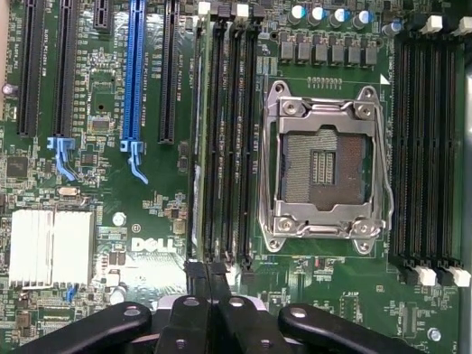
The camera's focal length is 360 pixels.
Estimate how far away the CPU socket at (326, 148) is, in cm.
21.7
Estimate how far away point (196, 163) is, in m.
0.21
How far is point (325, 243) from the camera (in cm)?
21.6
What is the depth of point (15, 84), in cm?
21.2
